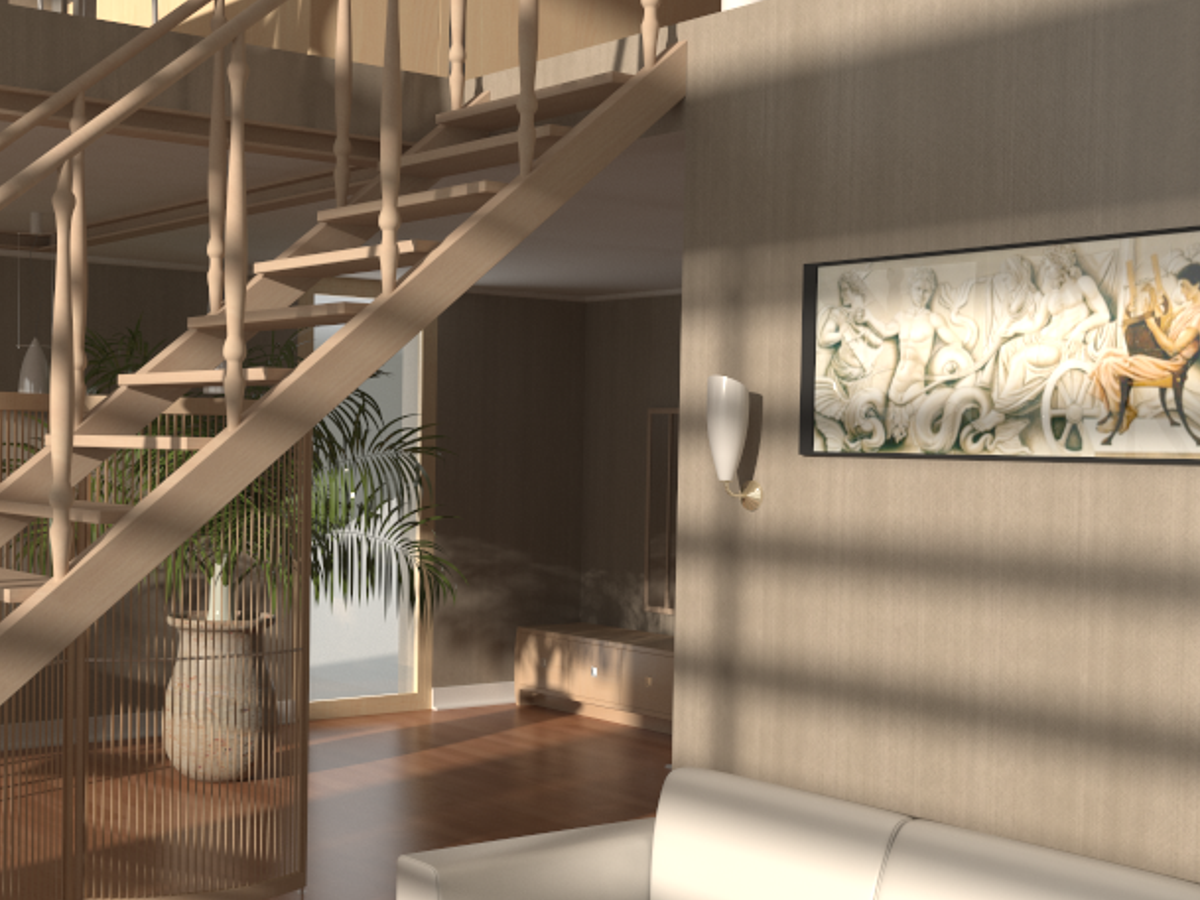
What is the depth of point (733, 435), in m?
4.537
